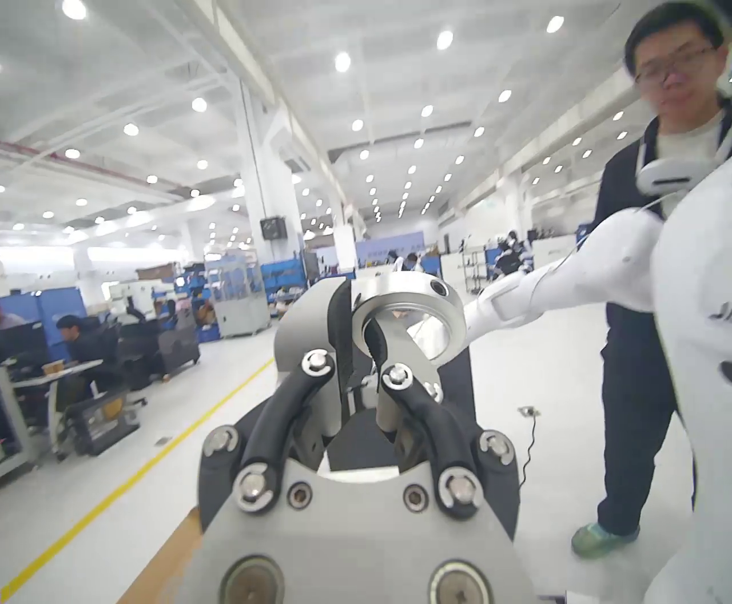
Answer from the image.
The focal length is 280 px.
Can you tell how far point <333, 59> is from the camera?

That's 4.44 m.

Check whether the distance from the camera to point <461, 186> exceeds 10 m. (Y/N)

N.

Compute the depth of point <522, 204> in camera coordinates.

Close to 7.04 m.

What depth does the camera see point <573, 517> at?

1.12 m from the camera.

Point <573, 517> from point <522, 204>, distance?

Around 7.73 m.

From the camera's point of view, which is nearer: point <225, 215> or point <337, 70>?

Point <337, 70> sits closer.

What's the range from the camera to point <452, 130>?

Maybe 6.66 m.

How far is point <337, 70> away from point <333, 59>?

approx 0.24 m

